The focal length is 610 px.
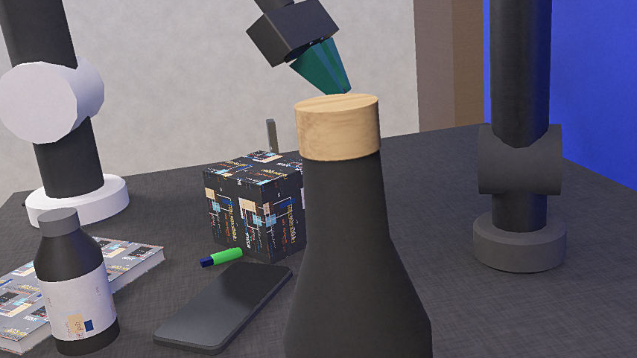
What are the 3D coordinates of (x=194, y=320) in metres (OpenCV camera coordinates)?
(-0.105, 0.120, 0.513)

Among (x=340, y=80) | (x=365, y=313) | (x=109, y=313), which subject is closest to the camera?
(x=365, y=313)

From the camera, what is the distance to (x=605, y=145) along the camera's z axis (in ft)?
2.456

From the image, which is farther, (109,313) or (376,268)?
(109,313)

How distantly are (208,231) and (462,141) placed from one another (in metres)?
0.453

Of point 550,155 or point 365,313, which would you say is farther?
point 550,155

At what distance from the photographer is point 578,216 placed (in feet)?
2.151

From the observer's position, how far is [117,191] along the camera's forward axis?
795 mm

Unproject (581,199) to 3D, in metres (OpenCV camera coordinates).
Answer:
(0.302, 0.023, 0.699)

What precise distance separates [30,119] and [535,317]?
60.2 centimetres

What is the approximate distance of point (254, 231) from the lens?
618 mm

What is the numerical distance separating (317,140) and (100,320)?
1.188 feet

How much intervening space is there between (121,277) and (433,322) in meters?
0.309

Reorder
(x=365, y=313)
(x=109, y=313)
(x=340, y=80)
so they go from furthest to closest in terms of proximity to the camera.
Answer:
(x=340, y=80)
(x=109, y=313)
(x=365, y=313)

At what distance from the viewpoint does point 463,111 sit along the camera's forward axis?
2.018m

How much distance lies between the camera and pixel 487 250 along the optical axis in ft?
1.828

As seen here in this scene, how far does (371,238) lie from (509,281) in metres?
0.361

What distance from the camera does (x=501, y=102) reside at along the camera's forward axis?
519 mm

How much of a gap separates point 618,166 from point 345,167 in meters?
0.628

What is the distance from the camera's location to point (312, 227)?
222 millimetres

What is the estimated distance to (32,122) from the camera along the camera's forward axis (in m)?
0.729

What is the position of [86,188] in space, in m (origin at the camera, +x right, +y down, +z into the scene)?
(-0.302, 0.013, 0.784)
